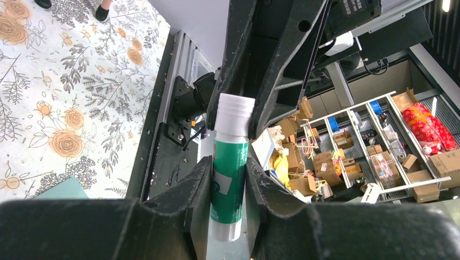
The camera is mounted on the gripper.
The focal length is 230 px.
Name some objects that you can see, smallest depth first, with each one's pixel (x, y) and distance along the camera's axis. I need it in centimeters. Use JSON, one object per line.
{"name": "teal paper", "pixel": [70, 188], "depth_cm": 30.5}
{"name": "cardboard box", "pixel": [429, 192], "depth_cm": 297.8}
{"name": "cardboard box", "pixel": [410, 164], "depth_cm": 317.8}
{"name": "cardboard box", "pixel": [306, 186], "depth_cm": 320.2}
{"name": "red patterned bag", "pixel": [426, 127], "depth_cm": 320.8}
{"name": "yellow plastic bag", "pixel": [280, 164], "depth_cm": 321.5}
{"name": "cardboard box", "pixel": [375, 149], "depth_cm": 352.2}
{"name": "cardboard box", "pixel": [294, 158], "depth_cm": 353.2}
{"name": "cardboard box", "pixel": [353, 172], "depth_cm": 362.2}
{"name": "cardboard box", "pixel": [403, 101], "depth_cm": 366.2}
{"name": "cardboard box", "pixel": [325, 168], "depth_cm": 367.7}
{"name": "cardboard box", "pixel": [347, 162], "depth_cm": 374.5}
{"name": "metal shelf rack", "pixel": [358, 151], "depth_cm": 375.3}
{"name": "cardboard box", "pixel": [344, 140], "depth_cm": 395.5}

